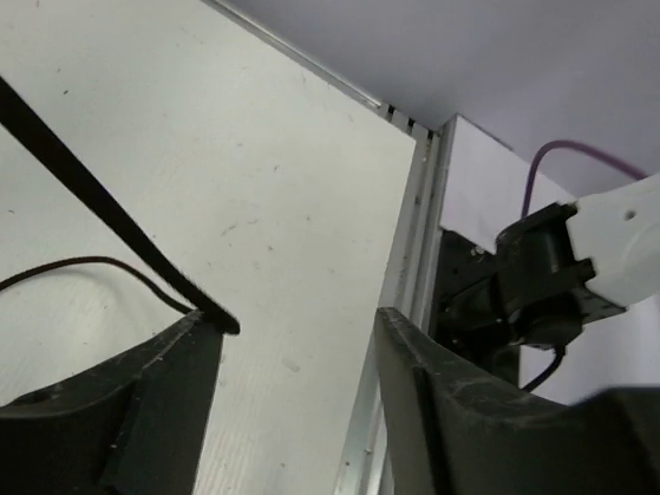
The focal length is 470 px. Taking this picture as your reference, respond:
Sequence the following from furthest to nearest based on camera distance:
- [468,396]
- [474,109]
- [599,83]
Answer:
[474,109] → [599,83] → [468,396]

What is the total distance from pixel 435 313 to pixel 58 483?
38.5cm

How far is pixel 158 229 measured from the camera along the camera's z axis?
0.33 metres

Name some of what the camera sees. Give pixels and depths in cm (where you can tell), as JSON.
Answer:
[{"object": "metal rail", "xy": [411, 248], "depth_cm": 46.2}, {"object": "cable", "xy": [74, 171]}]

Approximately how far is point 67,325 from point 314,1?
422 millimetres

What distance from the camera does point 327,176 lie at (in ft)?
1.45

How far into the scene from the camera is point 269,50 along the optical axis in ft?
1.60

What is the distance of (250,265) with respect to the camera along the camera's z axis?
0.36 meters

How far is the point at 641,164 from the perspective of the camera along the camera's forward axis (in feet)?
1.94

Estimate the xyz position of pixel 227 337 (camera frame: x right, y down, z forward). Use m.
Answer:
(-0.072, 0.063, 0.322)

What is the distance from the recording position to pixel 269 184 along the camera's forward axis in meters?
0.40

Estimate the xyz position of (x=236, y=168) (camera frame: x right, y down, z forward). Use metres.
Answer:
(-0.080, -0.067, 0.395)

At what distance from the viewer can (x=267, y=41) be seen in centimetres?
51.4

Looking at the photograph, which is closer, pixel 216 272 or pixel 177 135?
pixel 216 272

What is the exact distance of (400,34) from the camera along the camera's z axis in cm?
52.3

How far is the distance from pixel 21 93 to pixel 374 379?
0.34m

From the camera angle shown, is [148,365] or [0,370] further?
[0,370]
